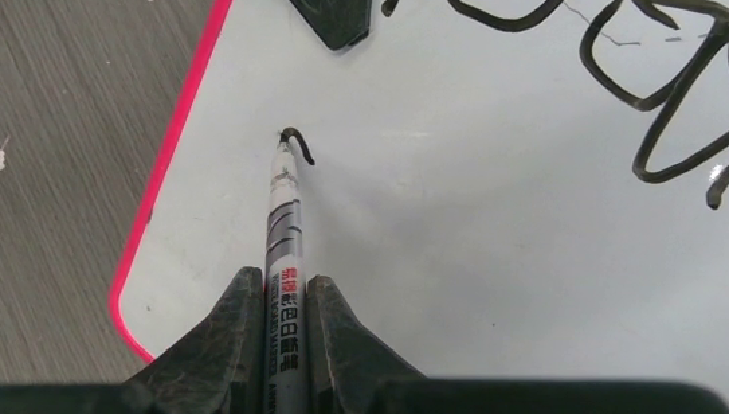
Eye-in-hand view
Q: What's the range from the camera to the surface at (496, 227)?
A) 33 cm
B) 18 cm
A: B) 18 cm
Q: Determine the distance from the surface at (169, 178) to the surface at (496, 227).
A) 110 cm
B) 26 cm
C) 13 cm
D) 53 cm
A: C) 13 cm
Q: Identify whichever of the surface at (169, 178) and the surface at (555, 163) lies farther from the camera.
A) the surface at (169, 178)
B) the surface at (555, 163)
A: A) the surface at (169, 178)
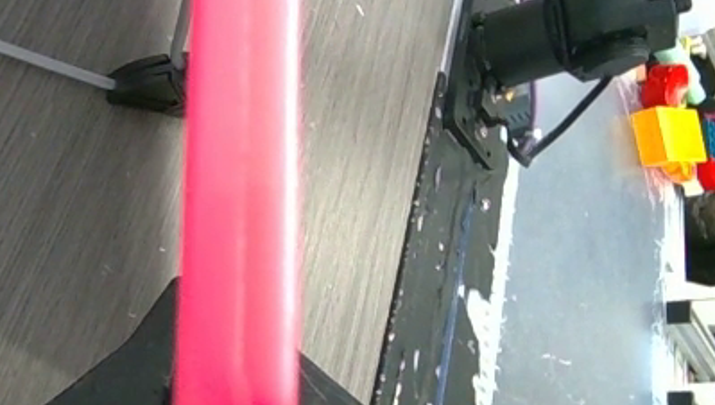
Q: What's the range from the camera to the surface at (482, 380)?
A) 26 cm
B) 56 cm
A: B) 56 cm
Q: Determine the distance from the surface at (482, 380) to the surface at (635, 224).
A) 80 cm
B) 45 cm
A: B) 45 cm
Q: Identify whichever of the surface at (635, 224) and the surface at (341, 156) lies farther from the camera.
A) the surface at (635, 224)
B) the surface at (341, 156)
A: A) the surface at (635, 224)
